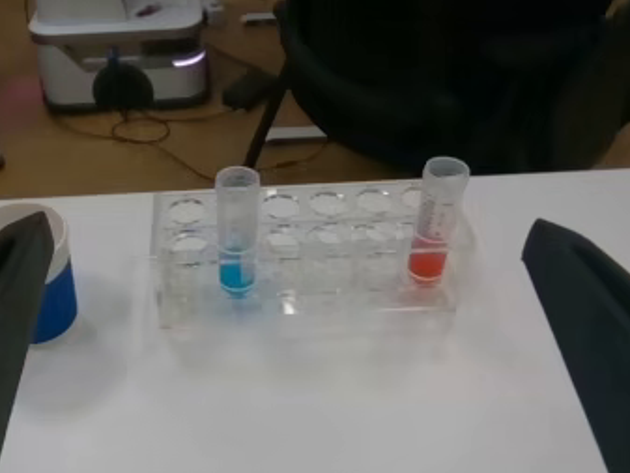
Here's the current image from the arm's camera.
From where the camera is, is the spot at pixel (335, 86) the more distant one compared to the spot at pixel (399, 283)?
(A) Yes (B) No
A
Distance from camera to the spot at pixel (92, 79): does it exceed 0.8 m?
(A) No (B) Yes
B
Camera distance of the spot at pixel (343, 258)?
(A) 1.893 m (B) 0.488 m (C) 0.961 m
B
Looking at this photo, what's the depth of the spot at pixel (60, 187)?
(A) 1.722 m (B) 4.643 m (C) 2.828 m (D) 7.624 m
A
Measure the spot at pixel (399, 283) to the spot at pixel (343, 258), straight line.
(A) 0.048 m (B) 0.024 m
A
Please verify whether the lens is less than 1 m from the spot at pixel (219, 324).
(A) No (B) Yes
B
